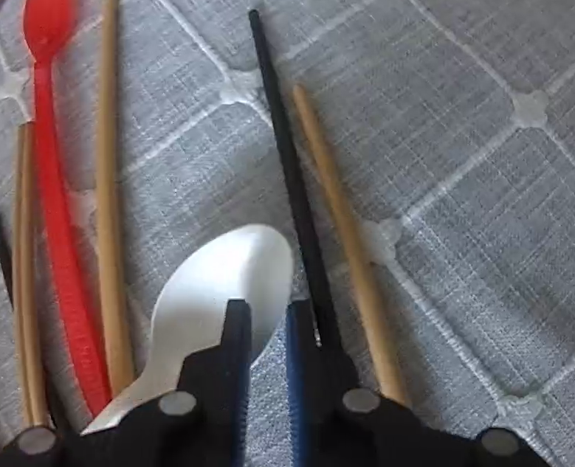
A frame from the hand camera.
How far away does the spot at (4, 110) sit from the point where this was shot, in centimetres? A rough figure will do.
16 centimetres.
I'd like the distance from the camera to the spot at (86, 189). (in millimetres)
147 millimetres.
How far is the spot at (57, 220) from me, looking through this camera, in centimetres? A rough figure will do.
14 centimetres.
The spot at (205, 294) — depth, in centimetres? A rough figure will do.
13 centimetres.
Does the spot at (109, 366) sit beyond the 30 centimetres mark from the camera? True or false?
False.
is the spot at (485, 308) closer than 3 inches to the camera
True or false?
False.
